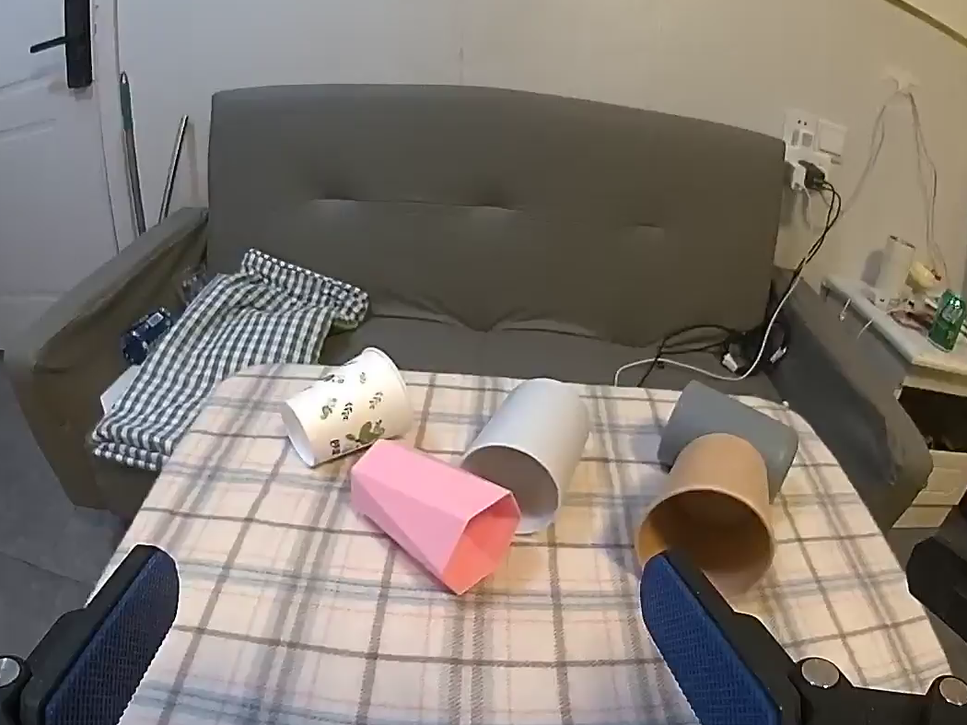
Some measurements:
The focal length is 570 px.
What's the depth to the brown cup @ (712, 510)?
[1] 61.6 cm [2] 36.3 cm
[2]
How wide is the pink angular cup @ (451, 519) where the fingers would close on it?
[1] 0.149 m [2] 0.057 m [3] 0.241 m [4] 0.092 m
[2]
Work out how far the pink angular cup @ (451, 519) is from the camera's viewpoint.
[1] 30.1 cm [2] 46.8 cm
[1]
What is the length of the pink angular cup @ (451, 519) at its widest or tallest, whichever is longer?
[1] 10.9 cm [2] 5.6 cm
[1]
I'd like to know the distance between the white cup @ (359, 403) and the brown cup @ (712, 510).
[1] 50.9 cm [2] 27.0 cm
[2]
